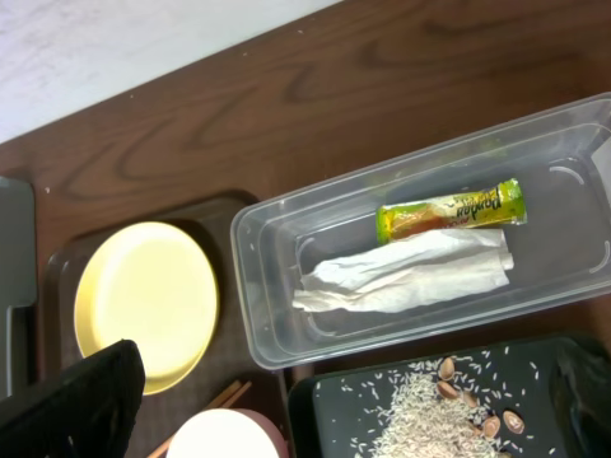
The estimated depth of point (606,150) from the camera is 32 cm.
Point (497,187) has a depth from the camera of 35 cm.
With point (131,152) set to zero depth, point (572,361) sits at -45 cm.
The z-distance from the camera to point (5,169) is 61 cm.
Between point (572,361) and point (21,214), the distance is 63 cm.
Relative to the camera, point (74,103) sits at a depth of 56 cm.
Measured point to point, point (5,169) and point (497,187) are 64 cm apart.
